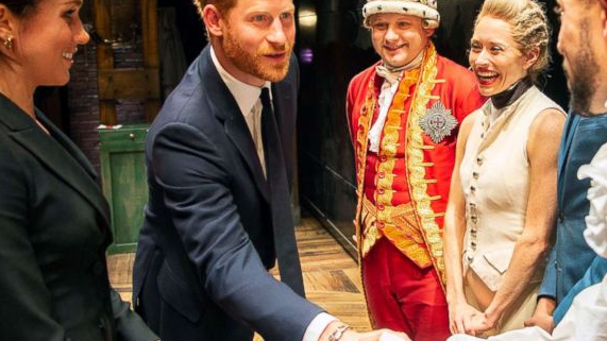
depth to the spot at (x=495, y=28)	2.24 m
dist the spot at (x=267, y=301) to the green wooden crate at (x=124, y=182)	3.35 m
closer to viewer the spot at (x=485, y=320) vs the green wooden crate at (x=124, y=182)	the spot at (x=485, y=320)
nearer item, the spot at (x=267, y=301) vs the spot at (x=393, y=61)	the spot at (x=267, y=301)
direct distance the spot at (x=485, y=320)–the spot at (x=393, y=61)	0.77 m
